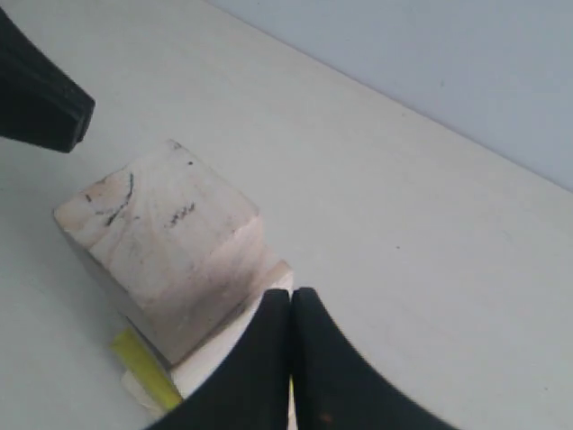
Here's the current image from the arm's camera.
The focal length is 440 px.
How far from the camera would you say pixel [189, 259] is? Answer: 10.9 cm
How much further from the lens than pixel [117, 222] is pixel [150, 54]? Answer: 43.3 cm
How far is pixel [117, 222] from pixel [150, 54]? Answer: 49.4 cm
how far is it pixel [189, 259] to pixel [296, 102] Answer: 41.6 cm
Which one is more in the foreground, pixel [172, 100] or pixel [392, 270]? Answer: pixel [392, 270]
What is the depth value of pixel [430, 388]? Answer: 31.5 cm
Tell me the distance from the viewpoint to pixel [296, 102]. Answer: 49.9 cm
